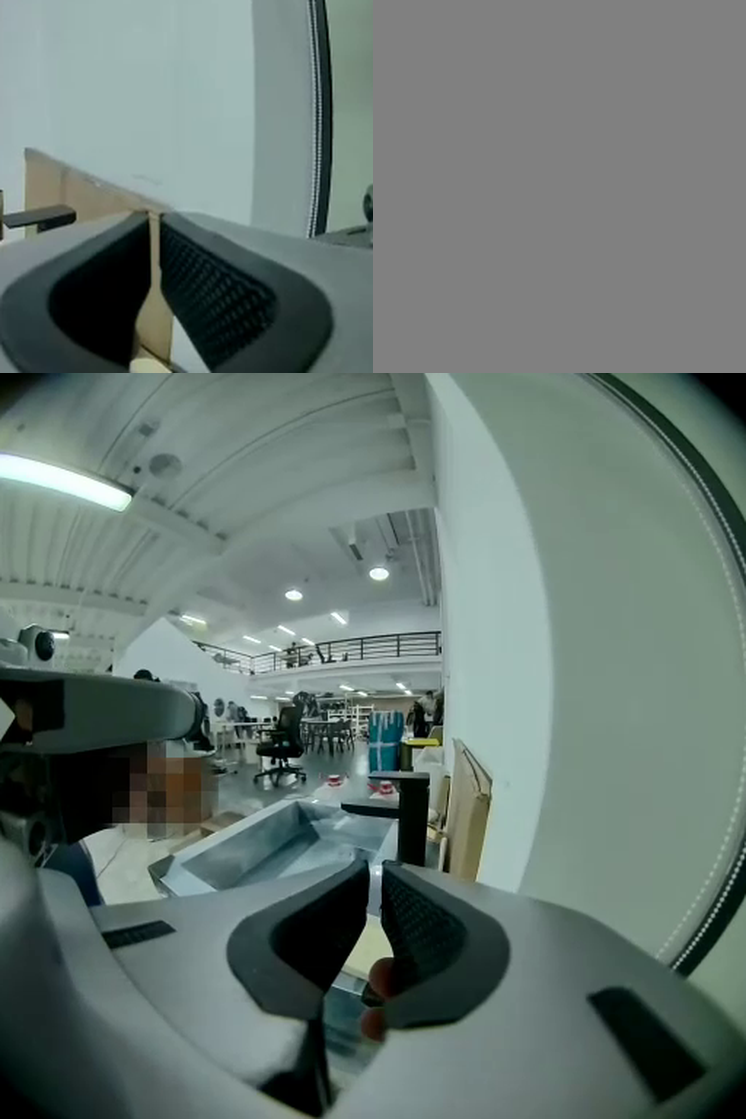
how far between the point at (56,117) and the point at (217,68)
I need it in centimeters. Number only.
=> 47.3
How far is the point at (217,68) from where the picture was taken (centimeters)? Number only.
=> 26.7
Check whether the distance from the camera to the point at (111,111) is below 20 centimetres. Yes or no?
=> No
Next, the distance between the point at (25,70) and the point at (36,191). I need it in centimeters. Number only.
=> 43.1
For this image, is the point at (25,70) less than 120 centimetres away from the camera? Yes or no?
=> Yes
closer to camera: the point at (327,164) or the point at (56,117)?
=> point at (327,164)
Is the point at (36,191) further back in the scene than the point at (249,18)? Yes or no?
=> Yes
